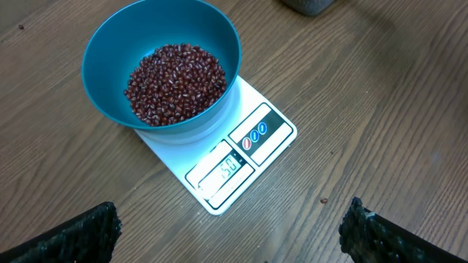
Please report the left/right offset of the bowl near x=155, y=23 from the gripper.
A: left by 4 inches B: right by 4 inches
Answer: A
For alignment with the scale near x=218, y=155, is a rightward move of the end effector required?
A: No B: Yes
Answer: A
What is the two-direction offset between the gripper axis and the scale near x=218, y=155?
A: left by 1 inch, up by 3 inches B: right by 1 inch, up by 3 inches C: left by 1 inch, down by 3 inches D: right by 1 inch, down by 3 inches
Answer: C
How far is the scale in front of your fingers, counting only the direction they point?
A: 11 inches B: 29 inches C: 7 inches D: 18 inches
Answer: C
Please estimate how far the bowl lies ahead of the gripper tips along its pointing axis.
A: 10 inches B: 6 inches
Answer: A
